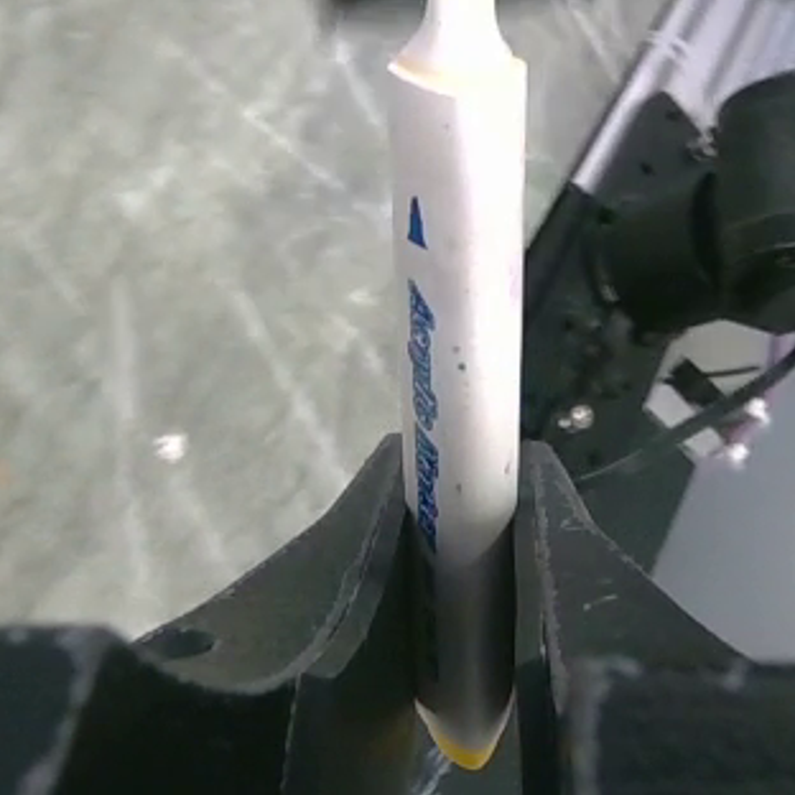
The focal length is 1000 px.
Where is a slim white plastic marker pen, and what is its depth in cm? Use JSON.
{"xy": [454, 80], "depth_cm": 8.4}
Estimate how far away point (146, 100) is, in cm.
33.4
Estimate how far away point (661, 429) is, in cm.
45.2
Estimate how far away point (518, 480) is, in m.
0.122
